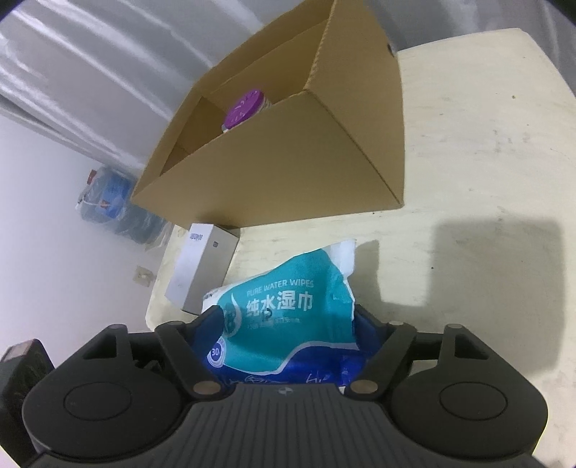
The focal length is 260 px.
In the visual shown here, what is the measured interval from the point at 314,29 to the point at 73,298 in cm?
132.5

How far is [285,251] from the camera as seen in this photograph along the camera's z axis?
219mm

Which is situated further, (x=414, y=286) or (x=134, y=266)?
(x=134, y=266)

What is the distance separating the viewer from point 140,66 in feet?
1.498

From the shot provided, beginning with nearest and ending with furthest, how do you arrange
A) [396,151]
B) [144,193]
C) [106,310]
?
[396,151] < [144,193] < [106,310]

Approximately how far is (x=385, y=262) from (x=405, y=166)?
0.072 meters

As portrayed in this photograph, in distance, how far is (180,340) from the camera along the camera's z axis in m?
0.077

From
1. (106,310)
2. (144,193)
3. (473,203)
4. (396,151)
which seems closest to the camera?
(473,203)

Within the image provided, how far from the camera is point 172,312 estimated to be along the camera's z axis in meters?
0.318

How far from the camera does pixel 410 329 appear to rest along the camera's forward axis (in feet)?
0.273

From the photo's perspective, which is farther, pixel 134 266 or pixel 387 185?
pixel 134 266

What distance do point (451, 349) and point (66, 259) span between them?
1.333 m

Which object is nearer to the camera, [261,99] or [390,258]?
[390,258]

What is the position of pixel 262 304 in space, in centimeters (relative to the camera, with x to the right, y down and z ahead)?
(-0.9, 2.8, 12.0)

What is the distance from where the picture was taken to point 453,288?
0.118m

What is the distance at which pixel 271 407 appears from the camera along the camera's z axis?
49 millimetres

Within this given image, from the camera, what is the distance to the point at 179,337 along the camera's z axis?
0.078 m

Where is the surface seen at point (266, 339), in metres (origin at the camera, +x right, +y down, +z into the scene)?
(-0.007, 0.043, 0.114)

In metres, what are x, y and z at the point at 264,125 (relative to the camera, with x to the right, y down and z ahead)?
(-0.009, -0.057, 0.122)

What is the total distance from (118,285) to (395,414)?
53.57 inches

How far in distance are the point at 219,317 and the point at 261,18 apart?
44.9 centimetres

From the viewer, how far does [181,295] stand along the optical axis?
259 millimetres

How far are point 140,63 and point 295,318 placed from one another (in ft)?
2.148
